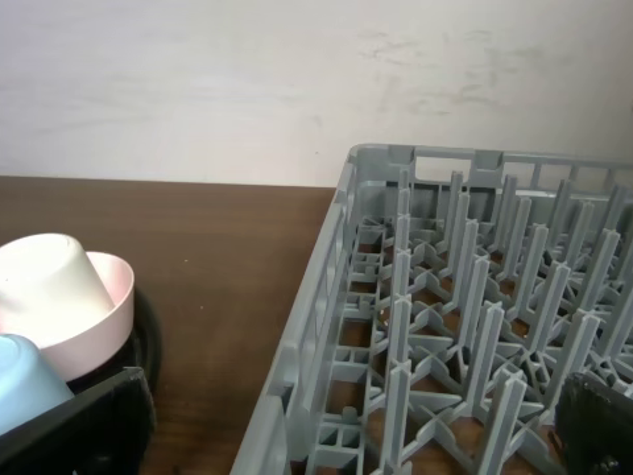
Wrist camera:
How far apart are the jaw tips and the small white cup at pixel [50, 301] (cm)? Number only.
29.2
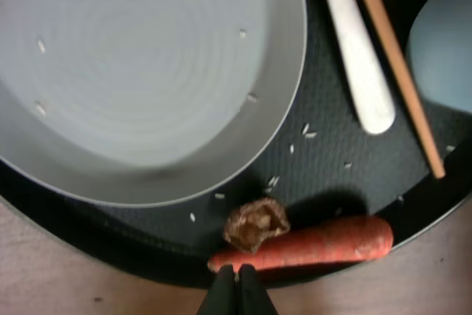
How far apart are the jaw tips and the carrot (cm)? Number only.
14.5
